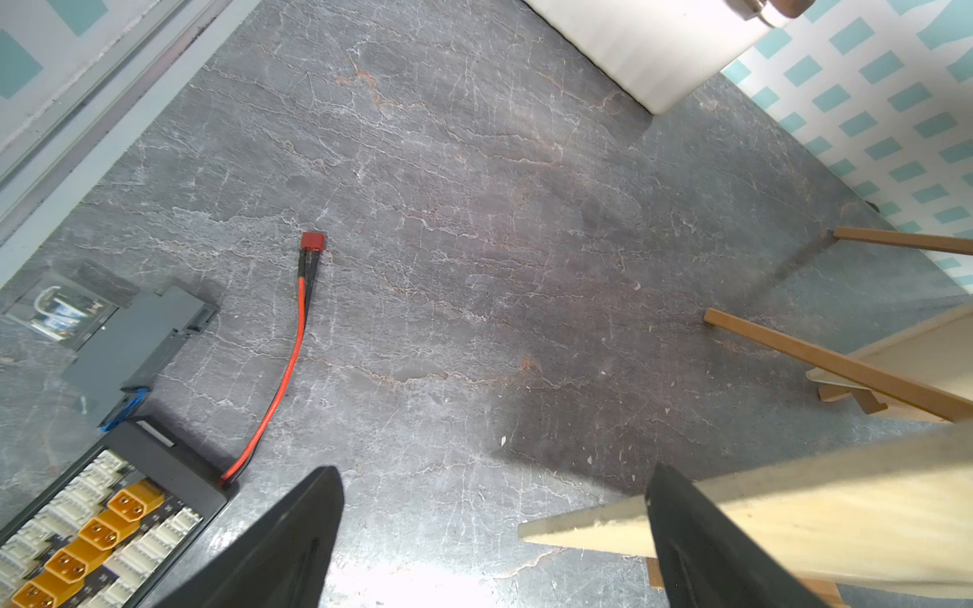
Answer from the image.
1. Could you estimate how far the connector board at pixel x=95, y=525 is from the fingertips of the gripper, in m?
0.206 meters
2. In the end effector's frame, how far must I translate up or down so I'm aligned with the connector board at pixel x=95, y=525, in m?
down: 0.076 meters
